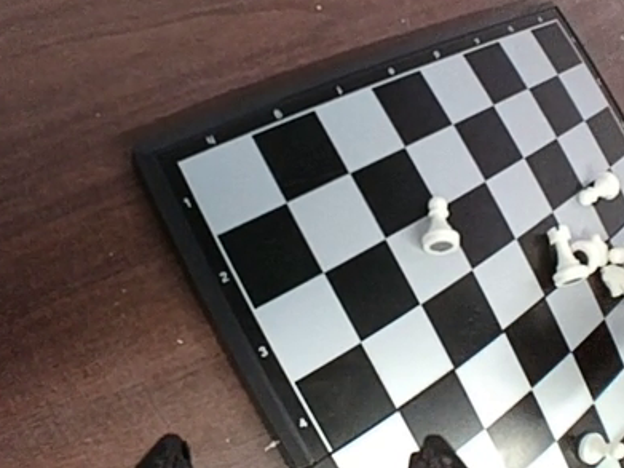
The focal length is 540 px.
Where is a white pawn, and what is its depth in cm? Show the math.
Position in the image: (439, 240)
Opposite edges: (438, 255), (447, 203)
Span in the image = √((447 − 438)² + (255 − 203)²) = 53 px
Physical span ≈ 2.3 cm
Depth = focal length × physical span / span in the image = 540 × 2.3 / 53 = 23.4 cm
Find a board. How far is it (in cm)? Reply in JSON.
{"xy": [369, 344], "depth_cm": 20.7}
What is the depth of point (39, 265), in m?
0.195
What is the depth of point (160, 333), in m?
0.202
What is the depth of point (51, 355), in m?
0.186
